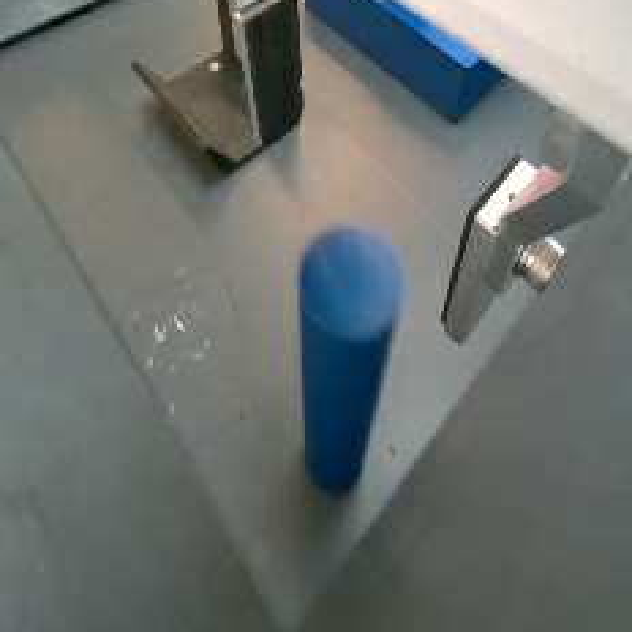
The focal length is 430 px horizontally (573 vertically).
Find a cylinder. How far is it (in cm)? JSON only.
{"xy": [352, 281], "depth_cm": 16.0}
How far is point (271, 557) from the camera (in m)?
0.255
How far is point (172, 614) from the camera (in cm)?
20.1
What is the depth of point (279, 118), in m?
0.140
